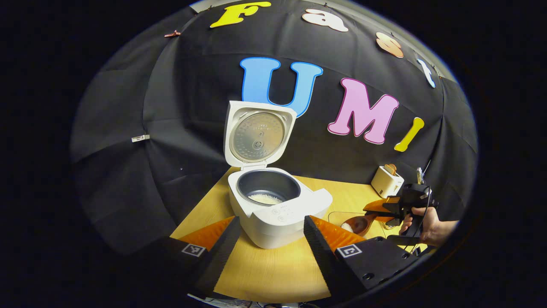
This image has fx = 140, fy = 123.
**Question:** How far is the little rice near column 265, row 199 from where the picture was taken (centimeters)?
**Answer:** 50.4 centimeters.

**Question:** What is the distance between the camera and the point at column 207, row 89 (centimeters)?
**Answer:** 49.5 centimeters.

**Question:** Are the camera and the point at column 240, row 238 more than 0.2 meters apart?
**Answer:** Yes.

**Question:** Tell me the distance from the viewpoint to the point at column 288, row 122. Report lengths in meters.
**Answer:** 0.468 meters.

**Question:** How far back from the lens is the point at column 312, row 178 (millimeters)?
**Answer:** 767 millimeters.

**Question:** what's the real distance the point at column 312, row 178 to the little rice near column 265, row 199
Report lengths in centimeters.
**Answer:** 37.0 centimeters.

